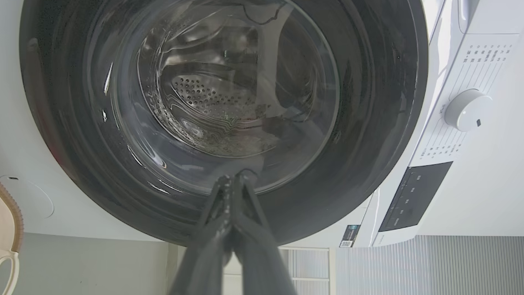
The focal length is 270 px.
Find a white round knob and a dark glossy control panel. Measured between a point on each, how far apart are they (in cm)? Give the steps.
White round knob: at (466, 110), depth ≈ 37.4 cm
Dark glossy control panel: at (414, 194), depth ≈ 48.2 cm
Gap in the image plane ≈ 13.0 cm
Depth gap = 48.2 - 37.4 = 10.8 cm
Straight-line distance = √(gap in the image plane² + depth gap²) = √(13.0² + 10.8²) = 16.9 cm
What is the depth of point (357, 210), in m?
0.480
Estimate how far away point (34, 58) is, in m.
0.332
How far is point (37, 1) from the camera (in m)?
0.298
